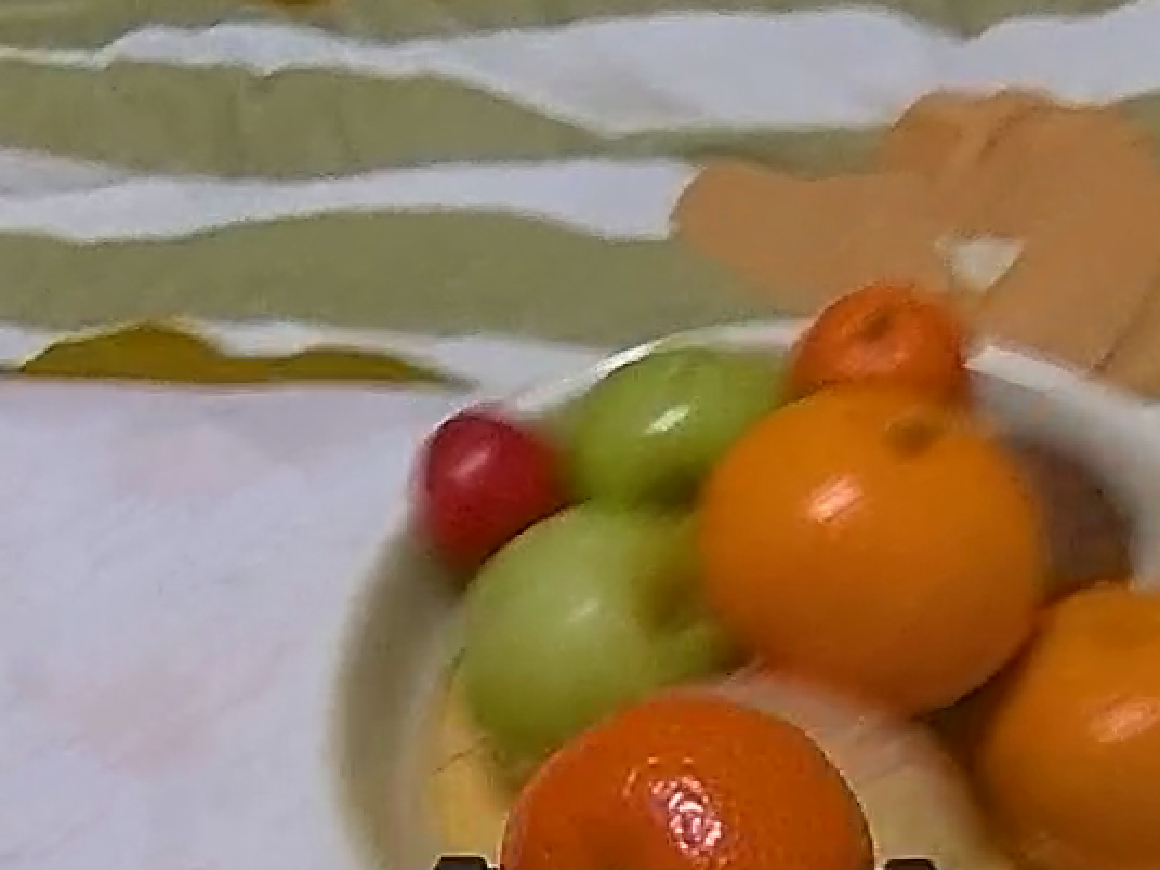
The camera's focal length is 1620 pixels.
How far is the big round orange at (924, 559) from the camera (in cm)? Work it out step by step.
Real span ≈ 6.2 cm
Endpoints: (708, 480), (1042, 602)
Apparent span = √((1042 - 708)² + (602 - 480)²) = 356 px
Depth = focal length · real span / apparent span = 1620 · 6.2 / 356 = 28.2 cm
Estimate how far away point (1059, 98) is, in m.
0.795
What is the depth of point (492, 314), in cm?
70.9
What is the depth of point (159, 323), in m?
0.733
